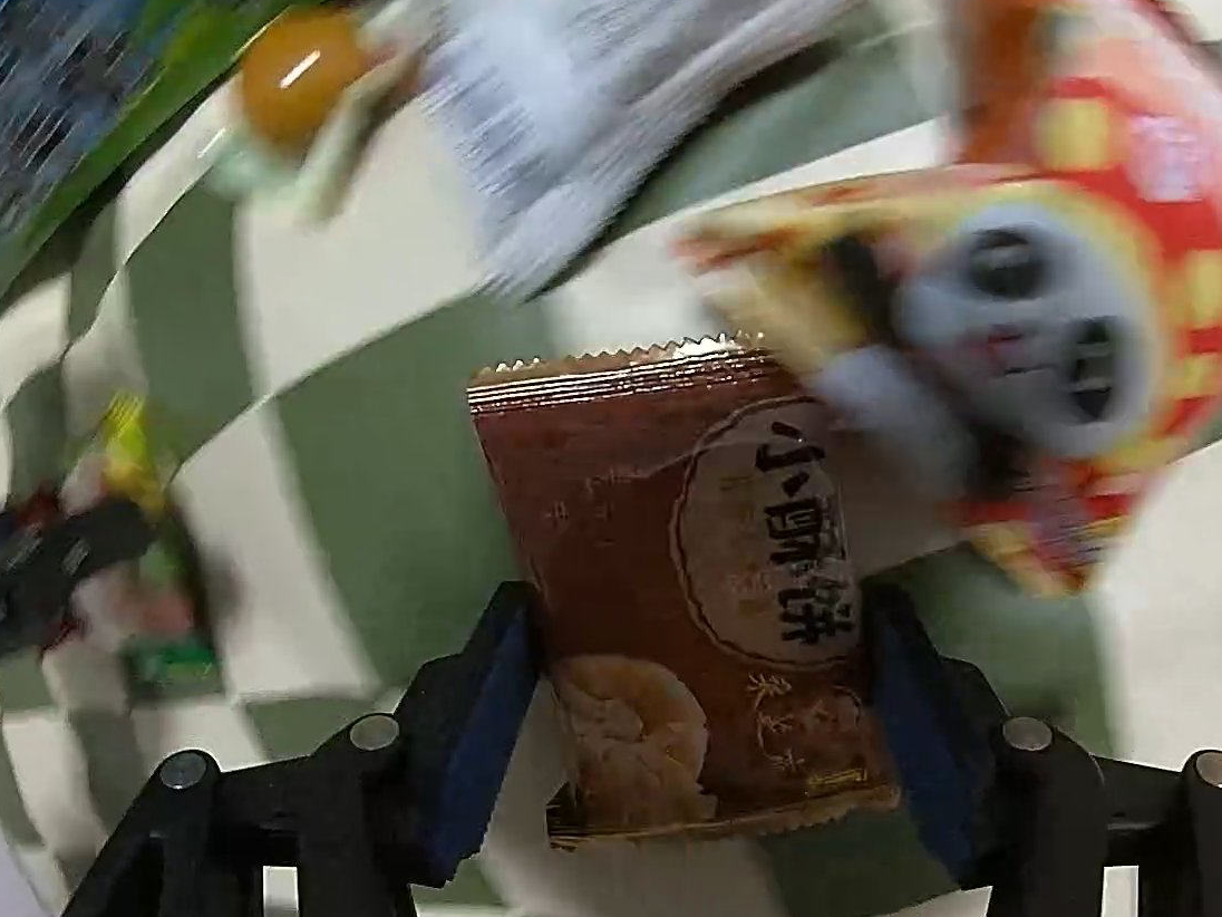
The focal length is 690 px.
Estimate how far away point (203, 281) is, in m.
0.138
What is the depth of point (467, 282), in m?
0.123
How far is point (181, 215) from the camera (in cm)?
14.2
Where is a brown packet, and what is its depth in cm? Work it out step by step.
Position in the image: (668, 496)
Opposite edges: (542, 616), (849, 560)
Apparent size = √((849 − 542)² + (616 − 560)²) = 312 px
Physical size ≈ 4.9 cm
Depth = focal length × physical size / apparent size = 690 × 4.9 / 312 = 10.8 cm
